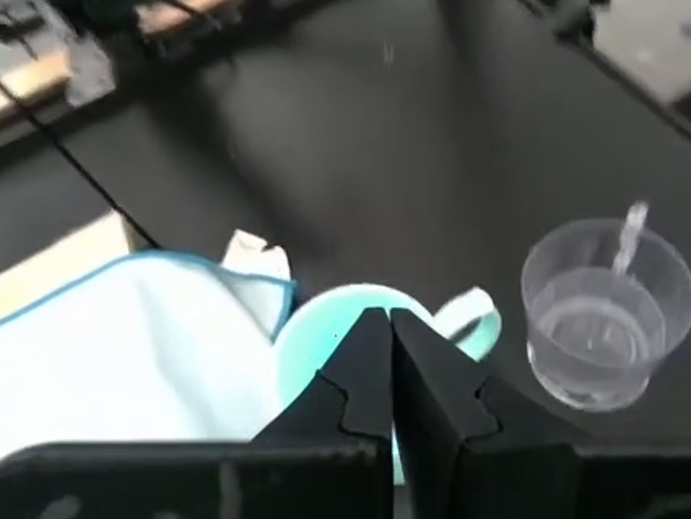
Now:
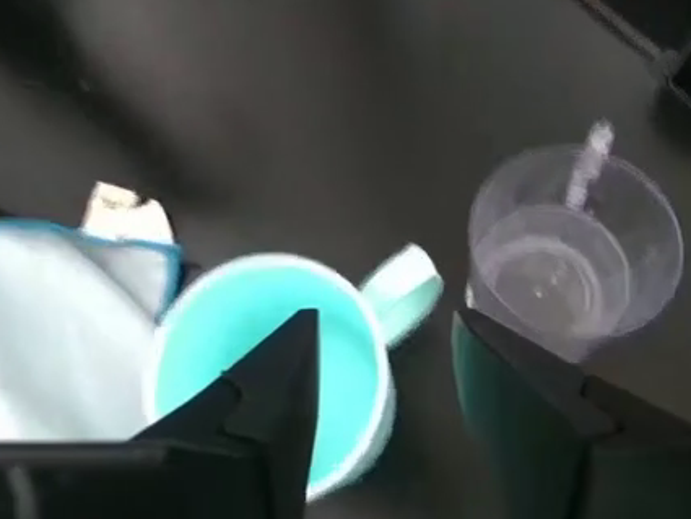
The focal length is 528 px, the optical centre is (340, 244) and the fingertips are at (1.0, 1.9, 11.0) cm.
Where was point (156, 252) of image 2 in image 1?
[276, 285]
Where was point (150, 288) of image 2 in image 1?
[268, 313]
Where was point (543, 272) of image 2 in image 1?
[597, 328]
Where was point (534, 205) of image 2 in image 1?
[587, 268]
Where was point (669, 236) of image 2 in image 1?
[688, 296]
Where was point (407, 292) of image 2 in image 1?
[466, 325]
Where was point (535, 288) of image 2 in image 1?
[588, 341]
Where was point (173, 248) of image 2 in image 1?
[289, 282]
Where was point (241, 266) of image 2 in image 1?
[341, 291]
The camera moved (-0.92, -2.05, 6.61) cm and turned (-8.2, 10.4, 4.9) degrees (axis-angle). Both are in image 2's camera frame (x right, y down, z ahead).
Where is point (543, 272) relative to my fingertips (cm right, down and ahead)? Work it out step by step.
Match in image 1: (597, 328)
Lens distortion: small
Corrected for the turn = (597, 328) rotated by (8.2, -10.4, -4.9) degrees = (488, 232)
Disparity in x = 488 - 543 = -55 px
Pixels from centre = 488 - 340 = 148 px
Depth = (focal length * move right - pixels from centre * move ahead) / disparity = (528 * (-0.92) - 148 * 6.61) / (-55) = (-485.76 - 978.28) / (-55) = -1464.04 / (-55) = 26.6 cm
Right of the camera = (x - centre x) * depth / focal length = (543 - 340) * 26.6 / 528 = 10.2 cm
Down from the camera = (y - centre y) * depth / focal length = (272 - 244) * 26.6 / 528 = 1.4 cm
Offset = (right, down, depth) - fingertips = (10.2, 1.4, 26.6) - (1.0, 1.9, 11.0) = (9.2, -0.5, 15.6) cm
Between the fingers? no
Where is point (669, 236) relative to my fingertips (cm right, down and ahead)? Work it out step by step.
Match in image 1: (688, 296)
Lens distortion: small
Corrected for the turn = (688, 296) rotated by (8.2, -10.4, -4.9) degrees = (564, 196)
Disparity in x = 564 - 669 = -105 px
Pixels from centre = 564 - 340 = 224 px
Depth = (focal length * move right - pixels from centre * move ahead) / disparity = (528 * (-0.92) - 224 * 6.61) / (-105) = (-485.76 - 1480.64) / (-105) = -1966.4 / (-105) = 18.7 cm
Right of the camera = (x - centre x) * depth / focal length = (669 - 340) * 18.7 / 528 = 11.7 cm
Down from the camera = (y - centre y) * depth / focal length = (236 - 244) * 18.7 / 528 = -0.3 cm
Offset = (right, down, depth) - fingertips = (11.7, -0.3, 18.7) - (1.0, 1.9, 11.0) = (10.7, -2.2, 7.7) cm
Between the fingers? no
